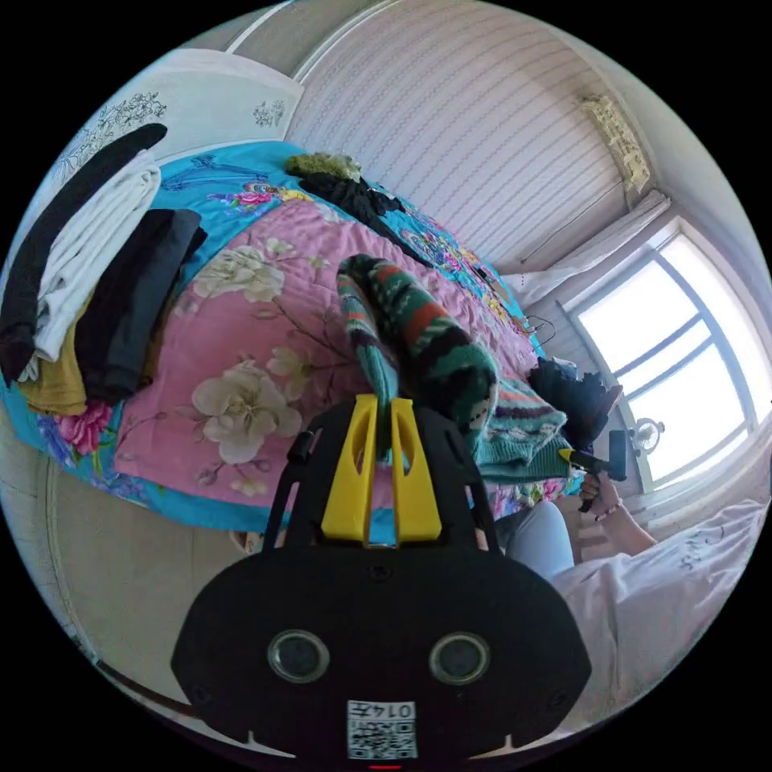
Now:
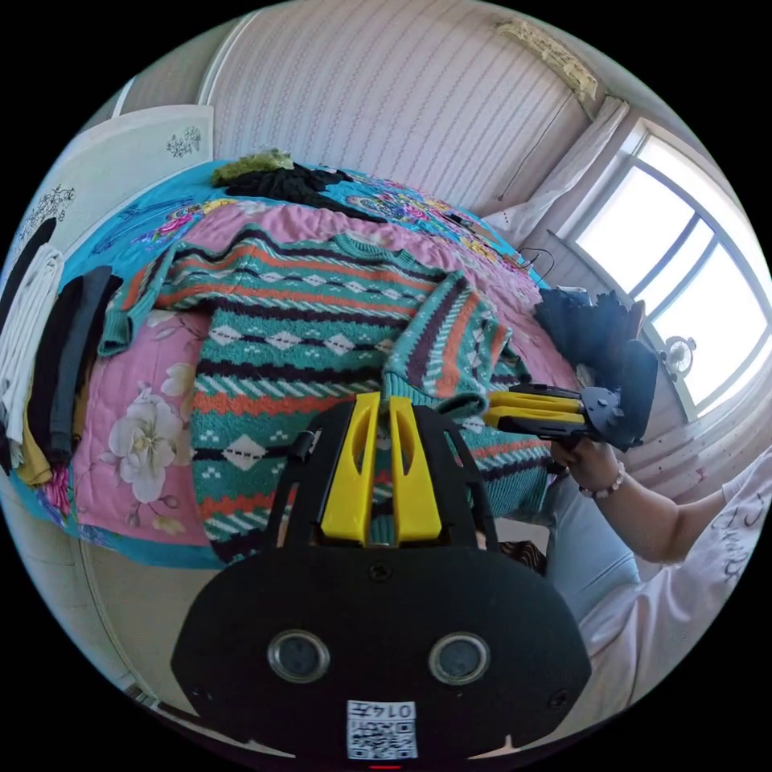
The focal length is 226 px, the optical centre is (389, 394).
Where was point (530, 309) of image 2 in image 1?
[526, 371]
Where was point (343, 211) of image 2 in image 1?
[400, 245]
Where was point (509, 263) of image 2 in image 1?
[516, 325]
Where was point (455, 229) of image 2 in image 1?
[480, 284]
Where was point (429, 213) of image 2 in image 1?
[461, 263]
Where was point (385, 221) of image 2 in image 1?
[431, 266]
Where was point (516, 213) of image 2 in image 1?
[533, 279]
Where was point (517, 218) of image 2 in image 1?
[532, 283]
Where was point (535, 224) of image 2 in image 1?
[546, 293]
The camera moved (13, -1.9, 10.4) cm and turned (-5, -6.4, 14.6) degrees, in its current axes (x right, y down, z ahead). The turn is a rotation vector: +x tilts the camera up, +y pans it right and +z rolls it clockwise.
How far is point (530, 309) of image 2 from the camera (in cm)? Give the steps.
Same point in image 1: (526, 371)
Lens distortion: too large to triangulate
Depth by eye ≈ 77.1 cm
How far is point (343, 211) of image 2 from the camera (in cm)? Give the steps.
Same point in image 1: (400, 245)
Lens distortion: too large to triangulate
Depth by eye ≈ 64.6 cm
